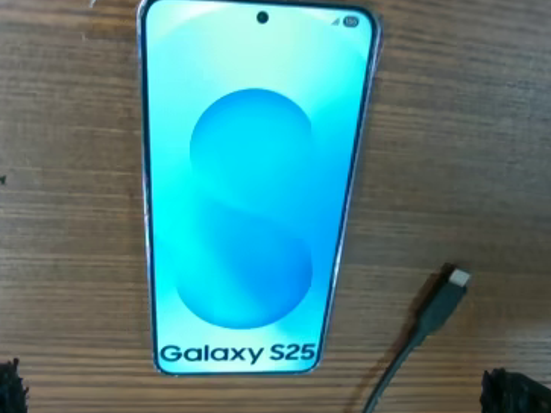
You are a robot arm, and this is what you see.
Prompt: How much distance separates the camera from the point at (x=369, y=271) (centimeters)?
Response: Somewhere near 20.1 cm.

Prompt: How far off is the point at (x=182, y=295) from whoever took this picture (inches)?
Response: Around 7.2 in.

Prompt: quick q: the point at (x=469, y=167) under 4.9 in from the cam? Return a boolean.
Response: False

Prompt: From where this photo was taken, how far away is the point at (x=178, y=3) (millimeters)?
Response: Close to 139 mm.

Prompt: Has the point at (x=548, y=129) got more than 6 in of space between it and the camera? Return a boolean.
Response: True

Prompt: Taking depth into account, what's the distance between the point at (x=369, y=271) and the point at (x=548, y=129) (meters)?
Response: Roughly 0.085 m.

